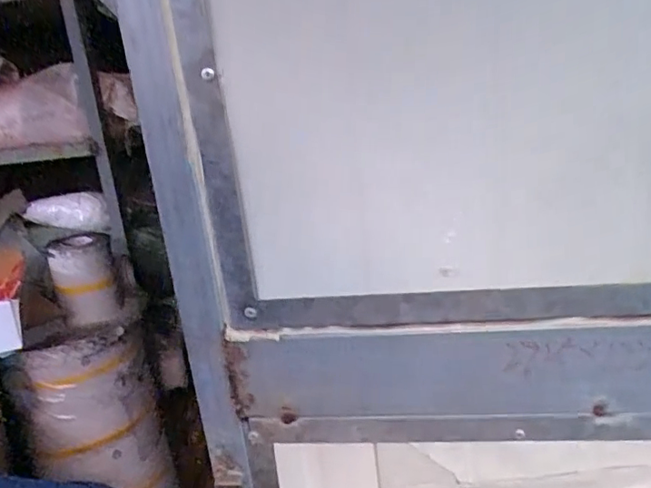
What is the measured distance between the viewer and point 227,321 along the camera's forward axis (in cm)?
42.9

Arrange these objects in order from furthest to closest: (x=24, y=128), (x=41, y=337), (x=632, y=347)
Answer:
(x=24, y=128) > (x=41, y=337) > (x=632, y=347)

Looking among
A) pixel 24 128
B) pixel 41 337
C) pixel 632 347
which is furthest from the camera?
pixel 24 128

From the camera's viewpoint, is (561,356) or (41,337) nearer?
(561,356)

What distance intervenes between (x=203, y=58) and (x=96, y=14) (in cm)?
113.0

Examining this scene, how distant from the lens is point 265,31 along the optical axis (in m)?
0.302

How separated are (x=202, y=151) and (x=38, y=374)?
1.090 m

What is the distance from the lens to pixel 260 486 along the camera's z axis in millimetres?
476

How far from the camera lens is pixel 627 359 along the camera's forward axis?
39.7 cm

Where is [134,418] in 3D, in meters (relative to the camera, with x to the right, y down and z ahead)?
(-0.514, 0.472, 1.422)

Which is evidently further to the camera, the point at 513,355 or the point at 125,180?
the point at 125,180

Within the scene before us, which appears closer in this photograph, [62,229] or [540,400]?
[540,400]

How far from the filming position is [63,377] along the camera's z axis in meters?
1.246

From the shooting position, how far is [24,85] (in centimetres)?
142.5

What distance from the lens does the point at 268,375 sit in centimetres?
43.9

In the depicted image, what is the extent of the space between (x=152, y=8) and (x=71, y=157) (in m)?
1.289

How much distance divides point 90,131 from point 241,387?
1.207 m

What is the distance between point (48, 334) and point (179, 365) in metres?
0.485

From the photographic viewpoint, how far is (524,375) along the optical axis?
410 mm

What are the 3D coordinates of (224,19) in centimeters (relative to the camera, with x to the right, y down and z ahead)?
(-6.7, -15.0, 35.2)

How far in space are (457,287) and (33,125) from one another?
142.3cm

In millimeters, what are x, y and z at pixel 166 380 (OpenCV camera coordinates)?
(-502, 432, 1665)

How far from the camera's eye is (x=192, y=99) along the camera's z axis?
1.233 ft
